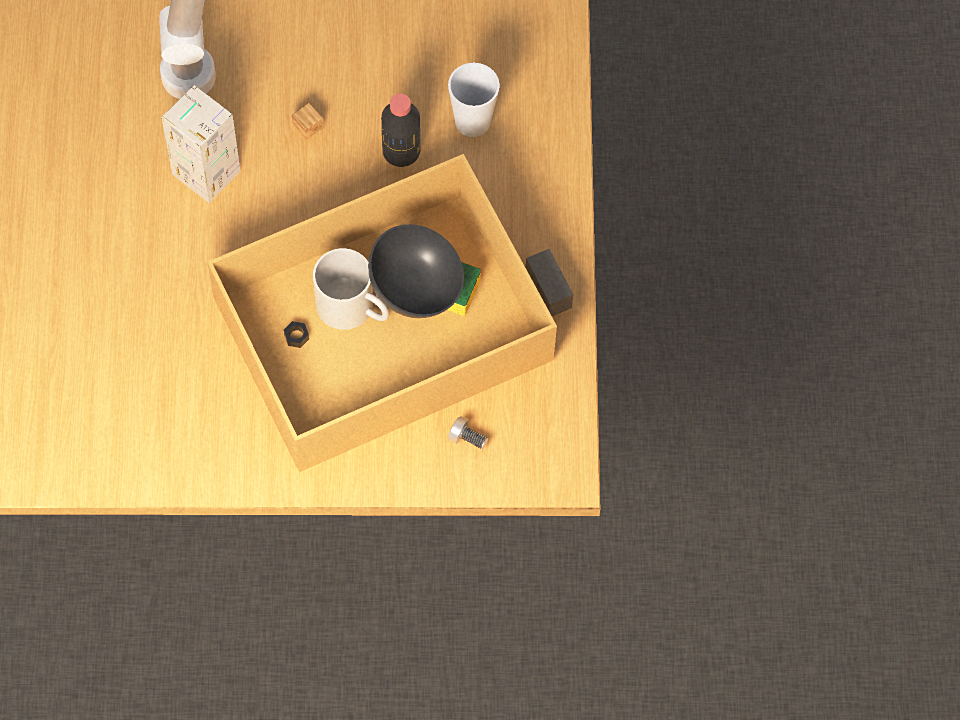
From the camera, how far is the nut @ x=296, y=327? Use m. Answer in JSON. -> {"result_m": 3.89}
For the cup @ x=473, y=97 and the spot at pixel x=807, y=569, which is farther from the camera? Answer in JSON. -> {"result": "spot at pixel x=807, y=569"}
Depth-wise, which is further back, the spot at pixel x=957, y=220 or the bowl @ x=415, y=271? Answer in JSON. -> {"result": "spot at pixel x=957, y=220"}
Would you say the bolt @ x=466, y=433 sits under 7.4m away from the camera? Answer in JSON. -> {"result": true}
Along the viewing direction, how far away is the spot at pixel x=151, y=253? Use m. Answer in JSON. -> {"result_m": 3.95}
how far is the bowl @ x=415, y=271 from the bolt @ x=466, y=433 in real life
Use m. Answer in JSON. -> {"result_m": 0.25}
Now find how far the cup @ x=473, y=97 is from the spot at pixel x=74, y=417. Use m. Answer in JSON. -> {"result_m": 0.76}
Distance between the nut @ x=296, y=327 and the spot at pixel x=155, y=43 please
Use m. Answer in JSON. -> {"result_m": 0.52}
